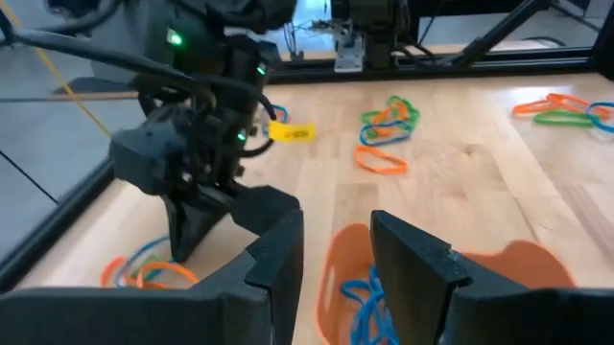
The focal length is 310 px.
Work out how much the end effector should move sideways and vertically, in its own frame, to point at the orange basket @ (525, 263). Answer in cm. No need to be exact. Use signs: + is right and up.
(14, -8)
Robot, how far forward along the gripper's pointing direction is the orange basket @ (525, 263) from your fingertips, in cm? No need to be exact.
9
